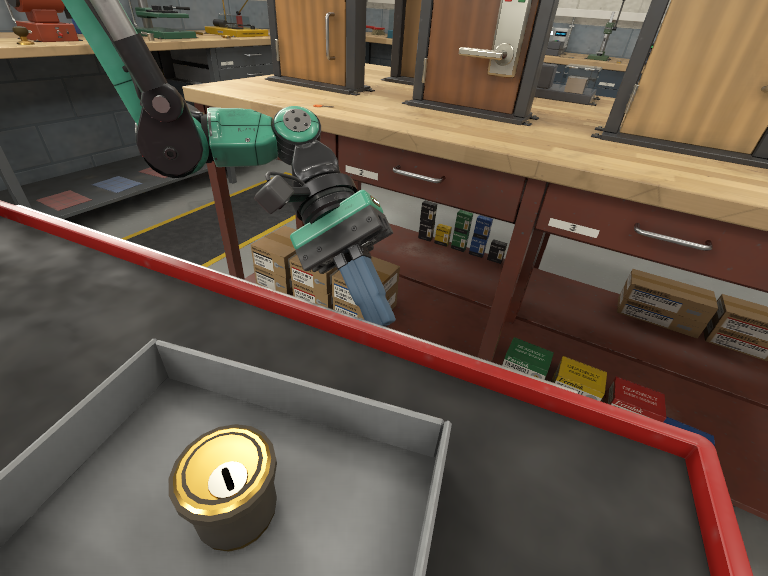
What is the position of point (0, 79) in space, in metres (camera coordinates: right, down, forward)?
(-2.036, -1.107, 2.076)

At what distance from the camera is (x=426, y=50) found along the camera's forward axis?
106.1 cm

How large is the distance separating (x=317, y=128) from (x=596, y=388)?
1078mm

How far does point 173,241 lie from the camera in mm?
2166

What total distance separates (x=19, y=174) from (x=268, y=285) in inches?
74.46

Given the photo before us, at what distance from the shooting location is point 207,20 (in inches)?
115.77

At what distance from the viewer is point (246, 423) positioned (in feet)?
0.618

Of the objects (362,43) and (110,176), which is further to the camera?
(110,176)

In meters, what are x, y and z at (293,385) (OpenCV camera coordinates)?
(-0.041, 0.044, 0.178)

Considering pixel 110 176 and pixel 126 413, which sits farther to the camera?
pixel 110 176

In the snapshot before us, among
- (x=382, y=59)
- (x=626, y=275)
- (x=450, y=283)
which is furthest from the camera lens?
(x=382, y=59)

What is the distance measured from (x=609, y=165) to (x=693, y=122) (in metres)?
0.281

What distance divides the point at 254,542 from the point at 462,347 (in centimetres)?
130.9

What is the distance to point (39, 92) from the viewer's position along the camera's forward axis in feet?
7.324

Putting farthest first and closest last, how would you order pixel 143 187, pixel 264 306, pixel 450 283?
1. pixel 143 187
2. pixel 450 283
3. pixel 264 306

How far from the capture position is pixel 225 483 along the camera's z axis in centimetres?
13.9

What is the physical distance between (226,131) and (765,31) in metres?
1.023

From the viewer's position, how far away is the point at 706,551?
6.24 inches

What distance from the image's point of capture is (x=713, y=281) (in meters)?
2.169

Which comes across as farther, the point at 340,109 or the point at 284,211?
the point at 284,211

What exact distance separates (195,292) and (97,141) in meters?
3.046

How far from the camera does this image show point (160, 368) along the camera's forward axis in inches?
7.87

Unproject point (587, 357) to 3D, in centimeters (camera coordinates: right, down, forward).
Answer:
(73.1, 25.0, 140.5)
